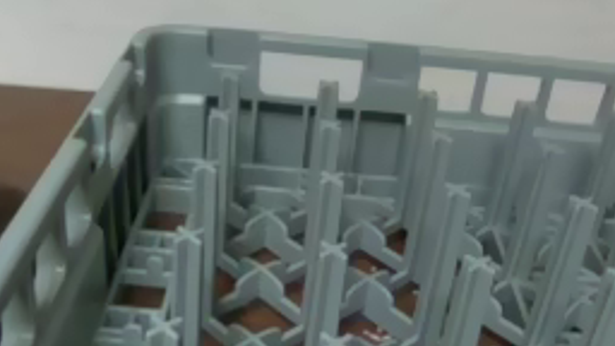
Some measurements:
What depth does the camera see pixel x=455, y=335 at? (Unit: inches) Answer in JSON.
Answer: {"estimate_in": 11.8}
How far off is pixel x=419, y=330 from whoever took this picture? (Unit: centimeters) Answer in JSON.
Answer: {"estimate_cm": 35.7}
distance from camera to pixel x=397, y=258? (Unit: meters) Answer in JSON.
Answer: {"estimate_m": 0.415}
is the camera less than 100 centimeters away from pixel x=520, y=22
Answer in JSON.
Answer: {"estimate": true}
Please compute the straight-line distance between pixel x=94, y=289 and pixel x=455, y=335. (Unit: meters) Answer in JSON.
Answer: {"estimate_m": 0.153}
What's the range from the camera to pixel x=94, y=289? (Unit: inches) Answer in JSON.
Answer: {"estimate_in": 13.1}
